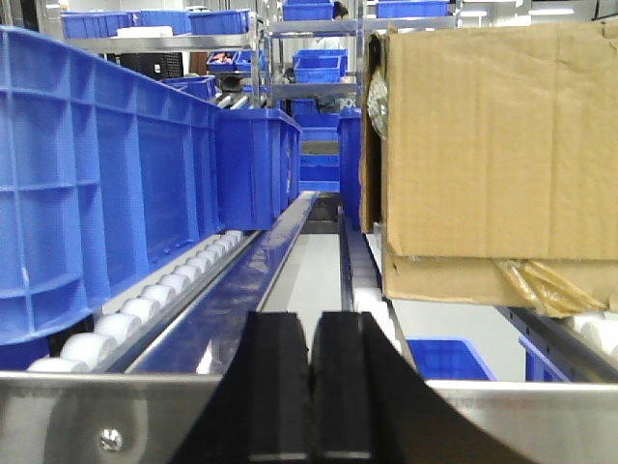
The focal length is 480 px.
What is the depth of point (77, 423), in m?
0.212
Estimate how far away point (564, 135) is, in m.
0.327
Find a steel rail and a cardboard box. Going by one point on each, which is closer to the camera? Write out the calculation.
Steel rail: at (87, 410), depth ≈ 21.2 cm
Cardboard box: at (492, 154), depth ≈ 33.5 cm
Compare the depths: 21.2 < 33.5
Answer: steel rail
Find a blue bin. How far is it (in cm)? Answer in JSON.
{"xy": [98, 174], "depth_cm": 31.4}
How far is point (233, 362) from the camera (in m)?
0.093
